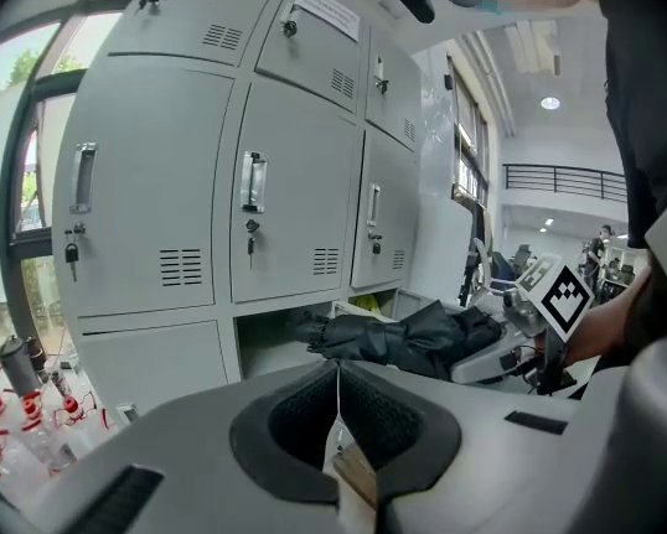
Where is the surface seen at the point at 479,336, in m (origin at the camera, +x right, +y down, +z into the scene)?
(0.165, 0.078, 0.172)

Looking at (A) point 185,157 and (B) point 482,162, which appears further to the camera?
(B) point 482,162

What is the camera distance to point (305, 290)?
42.1cm

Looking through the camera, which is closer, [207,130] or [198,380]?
[207,130]

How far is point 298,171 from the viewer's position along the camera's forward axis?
35.6 cm

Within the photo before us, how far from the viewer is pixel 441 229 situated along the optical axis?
691 mm

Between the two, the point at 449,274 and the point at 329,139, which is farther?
the point at 449,274

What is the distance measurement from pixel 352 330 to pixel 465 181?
4.153m

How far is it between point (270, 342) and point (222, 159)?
0.562 m

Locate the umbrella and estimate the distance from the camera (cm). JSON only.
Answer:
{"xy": [417, 336], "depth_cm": 19.2}

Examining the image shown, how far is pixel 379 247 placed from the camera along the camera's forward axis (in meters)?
0.458

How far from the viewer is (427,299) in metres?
0.570

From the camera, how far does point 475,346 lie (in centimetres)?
17.0

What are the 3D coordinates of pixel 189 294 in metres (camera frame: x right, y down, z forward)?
(-0.251, 0.045, 0.277)

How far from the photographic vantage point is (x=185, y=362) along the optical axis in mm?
277

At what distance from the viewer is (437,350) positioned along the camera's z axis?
7.02 inches

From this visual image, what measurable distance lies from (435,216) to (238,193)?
66.5cm

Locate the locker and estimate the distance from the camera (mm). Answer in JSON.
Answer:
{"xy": [275, 336], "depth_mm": 652}

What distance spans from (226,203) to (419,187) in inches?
26.41
